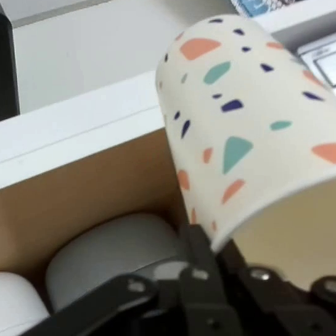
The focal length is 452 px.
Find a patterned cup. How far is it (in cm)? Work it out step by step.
Pixel: (264, 113)
Endpoints: (210, 240), (333, 94)
Size in the image = √((333 - 210)² + (240 - 94)²) = 191 px
Real size ≈ 7.1 cm
Depth = focal length · real size / size in the image = 452 · 7.1 / 191 = 16.8 cm
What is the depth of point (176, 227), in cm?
54.2
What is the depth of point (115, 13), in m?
0.83
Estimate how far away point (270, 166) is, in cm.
14.1
